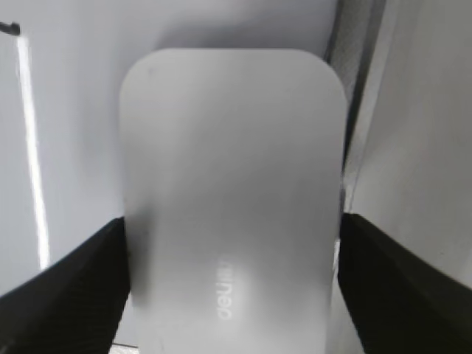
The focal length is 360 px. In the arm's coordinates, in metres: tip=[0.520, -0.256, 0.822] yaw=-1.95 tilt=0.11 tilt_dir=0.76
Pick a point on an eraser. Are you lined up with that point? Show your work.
Eraser: at (232, 192)
Spot straight below the gripper: (234, 239)
Gap right in the picture ≈ 0.000 m
Gap up in the picture ≈ 0.024 m
Picture right, in the arm's axes = (cos(yaw), sin(yaw)) = (cos(-1.95), sin(-1.95)) = (-0.370, -0.929)
Picture up, in the arm's axes = (-sin(yaw), cos(yaw)) = (0.929, -0.370)
Move = gap right · picture right + gap up · picture up = 0.000 · (-0.370, -0.929) + 0.024 · (0.929, -0.370) = (0.022, -0.009) m
Target = tip + move = (0.520, -0.256) + (0.022, -0.009) = (0.542, -0.265) m
Distance to move = √(0.022² + (-0.009)²) = 0.024 m
Lined up (within 0.02 m)? 0.024 ≥ 0.02, so no
